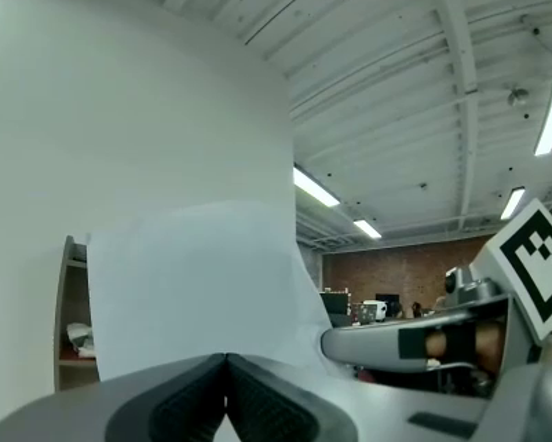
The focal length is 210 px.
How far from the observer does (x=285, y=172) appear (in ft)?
4.048

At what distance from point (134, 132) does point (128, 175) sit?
0.169 metres

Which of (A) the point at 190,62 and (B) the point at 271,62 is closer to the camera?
(A) the point at 190,62

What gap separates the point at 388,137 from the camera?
2.252 m

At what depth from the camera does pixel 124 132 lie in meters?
0.567

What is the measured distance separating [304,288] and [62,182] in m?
0.671

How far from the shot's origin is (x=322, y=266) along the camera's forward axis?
5.472 meters

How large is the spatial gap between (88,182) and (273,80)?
4.835ft

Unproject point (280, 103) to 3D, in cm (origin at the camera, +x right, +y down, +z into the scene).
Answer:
(5.4, -82.7, 142.7)

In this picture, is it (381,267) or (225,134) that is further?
(381,267)

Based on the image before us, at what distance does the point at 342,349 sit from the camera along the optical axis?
131mm

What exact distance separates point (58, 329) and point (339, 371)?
1.614 ft

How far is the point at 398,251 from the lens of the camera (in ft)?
16.228

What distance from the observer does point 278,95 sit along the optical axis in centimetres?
145.1

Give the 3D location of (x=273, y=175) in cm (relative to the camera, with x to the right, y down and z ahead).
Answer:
(-1.1, -24.5, 113.4)

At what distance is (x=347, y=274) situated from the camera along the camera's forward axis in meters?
5.349

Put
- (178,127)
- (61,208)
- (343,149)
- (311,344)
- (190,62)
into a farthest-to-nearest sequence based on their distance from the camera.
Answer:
(343,149) → (190,62) → (178,127) → (61,208) → (311,344)
